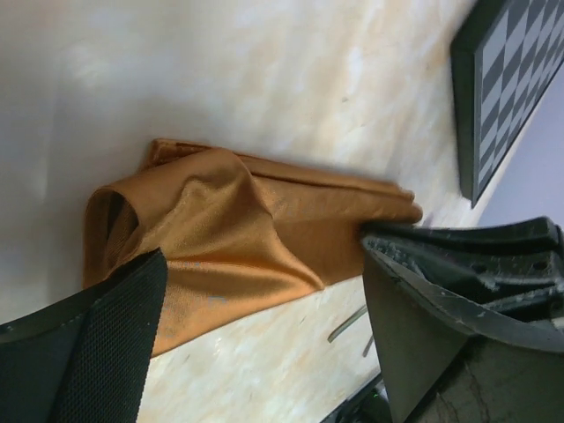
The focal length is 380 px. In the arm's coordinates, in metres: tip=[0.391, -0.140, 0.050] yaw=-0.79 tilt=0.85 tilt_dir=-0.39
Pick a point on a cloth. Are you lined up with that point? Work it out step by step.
Cloth: at (250, 219)
Going straight down, the gripper lands at: (223, 235)
Error right in the image ≈ 0.013 m
Error up in the image ≈ 0.002 m
Image right, in the arm's axes = (cos(yaw), sin(yaw)) = (cos(-0.79), sin(-0.79)) = (0.704, -0.710)
Image up, in the arm's axes = (-sin(yaw), cos(yaw)) = (0.710, 0.704)
Move = error right × image right + error up × image up = 0.013 × (0.704, -0.710) + 0.002 × (0.710, 0.704) = (0.011, -0.008) m
Goal = tip + move = (0.391, -0.140) + (0.011, -0.008) = (0.402, -0.148) m
Length of the move = √(0.011² + (-0.008)²) = 0.014 m
Lined up (within 0.02 m)? 0.014 < 0.02, so yes
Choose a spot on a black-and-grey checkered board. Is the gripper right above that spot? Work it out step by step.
Black-and-grey checkered board: at (520, 52)
Going straight down, the gripper lands at: (223, 235)
Error right in the image ≈ 0.339 m
Error up in the image ≈ 0.034 m
Image right, in the arm's axes = (cos(yaw), sin(yaw)) = (cos(-0.79), sin(-0.79)) = (0.704, -0.710)
Image up, in the arm's axes = (-sin(yaw), cos(yaw)) = (0.710, 0.704)
Move = error right × image right + error up × image up = 0.339 × (0.704, -0.710) + 0.034 × (0.710, 0.704) = (0.263, -0.217) m
Goal = tip + move = (0.391, -0.140) + (0.263, -0.217) = (0.654, -0.357) m
Length of the move = √(0.263² + (-0.217)²) = 0.341 m
Lined up (within 0.02 m)? 0.341 ≥ 0.02, so no
